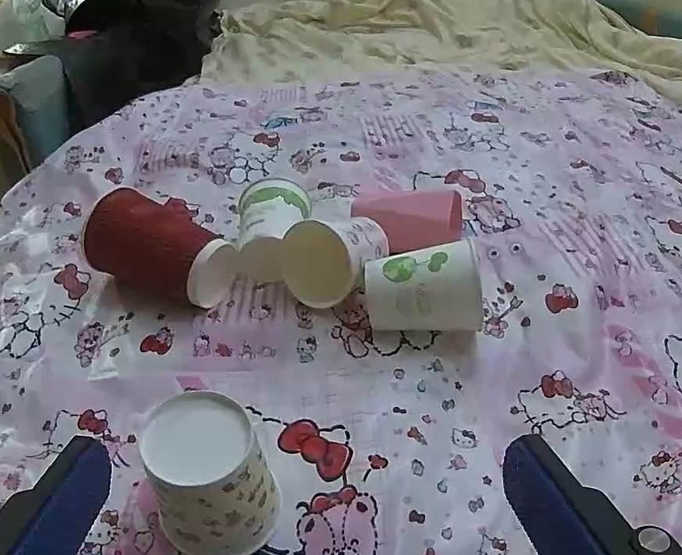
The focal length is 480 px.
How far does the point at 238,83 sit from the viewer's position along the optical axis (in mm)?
994

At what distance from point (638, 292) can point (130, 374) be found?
0.423 meters

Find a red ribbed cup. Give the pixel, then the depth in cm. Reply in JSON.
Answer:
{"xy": [147, 253], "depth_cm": 37.1}

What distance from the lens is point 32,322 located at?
0.369 metres

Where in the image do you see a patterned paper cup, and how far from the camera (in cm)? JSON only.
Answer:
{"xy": [213, 483], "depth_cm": 18.0}

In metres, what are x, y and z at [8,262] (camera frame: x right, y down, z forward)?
(-0.380, -0.023, 0.455)

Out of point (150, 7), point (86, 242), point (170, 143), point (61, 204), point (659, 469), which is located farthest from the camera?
point (150, 7)

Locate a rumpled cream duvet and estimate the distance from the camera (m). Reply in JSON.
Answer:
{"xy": [451, 19], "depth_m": 1.283}

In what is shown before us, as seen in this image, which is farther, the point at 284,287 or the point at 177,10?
the point at 177,10

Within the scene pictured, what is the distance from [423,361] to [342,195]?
0.834ft

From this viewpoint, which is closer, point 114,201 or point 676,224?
point 114,201

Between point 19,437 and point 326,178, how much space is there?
437 mm

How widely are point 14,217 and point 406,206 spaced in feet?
1.613

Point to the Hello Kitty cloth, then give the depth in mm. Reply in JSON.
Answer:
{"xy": [599, 222], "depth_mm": 439}

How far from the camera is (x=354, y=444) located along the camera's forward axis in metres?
0.278

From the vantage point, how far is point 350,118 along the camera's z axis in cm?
71.5

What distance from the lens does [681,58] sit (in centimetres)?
75.2

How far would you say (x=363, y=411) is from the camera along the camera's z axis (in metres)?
0.302

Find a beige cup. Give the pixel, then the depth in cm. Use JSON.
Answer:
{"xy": [326, 257], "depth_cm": 36.0}

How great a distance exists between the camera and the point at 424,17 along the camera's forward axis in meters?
1.318

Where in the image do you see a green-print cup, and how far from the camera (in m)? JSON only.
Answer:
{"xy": [272, 210], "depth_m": 0.410}

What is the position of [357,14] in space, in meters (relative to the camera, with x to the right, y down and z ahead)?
(0.067, -0.860, 1.402)

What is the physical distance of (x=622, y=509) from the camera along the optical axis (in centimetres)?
21.3
